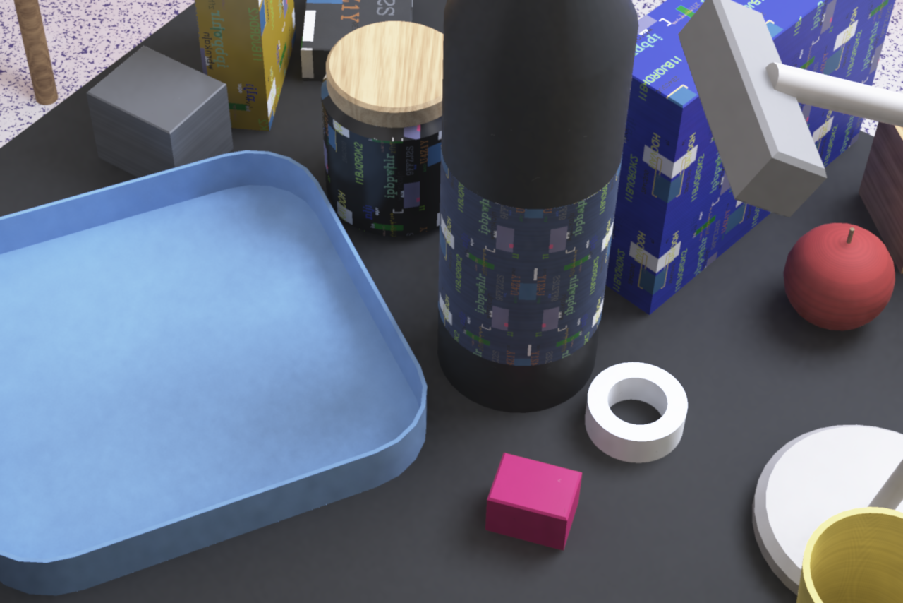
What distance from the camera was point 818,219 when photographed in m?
1.00

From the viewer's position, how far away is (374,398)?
35.32 inches

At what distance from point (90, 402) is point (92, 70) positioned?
1.32 m

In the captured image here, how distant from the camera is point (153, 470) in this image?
863 mm

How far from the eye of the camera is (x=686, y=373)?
91.6cm

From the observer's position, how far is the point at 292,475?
2.830ft

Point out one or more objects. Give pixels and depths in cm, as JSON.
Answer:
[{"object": "jar", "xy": [384, 128], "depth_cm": 91.7}]

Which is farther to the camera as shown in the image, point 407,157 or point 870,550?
point 407,157

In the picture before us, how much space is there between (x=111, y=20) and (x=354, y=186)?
134.7 centimetres

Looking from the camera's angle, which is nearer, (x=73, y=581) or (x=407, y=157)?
(x=73, y=581)

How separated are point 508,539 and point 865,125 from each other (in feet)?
4.55

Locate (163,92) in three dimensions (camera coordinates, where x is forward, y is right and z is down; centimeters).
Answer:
(98.1, -17.0, -12.3)

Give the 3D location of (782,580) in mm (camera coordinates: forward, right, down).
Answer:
(823, 163, 137)

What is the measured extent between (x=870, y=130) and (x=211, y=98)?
1295 mm

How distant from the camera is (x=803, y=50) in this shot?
901 mm

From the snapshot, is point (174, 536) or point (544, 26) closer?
point (544, 26)

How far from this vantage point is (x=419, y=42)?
0.94 metres

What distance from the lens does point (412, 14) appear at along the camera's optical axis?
3.662ft
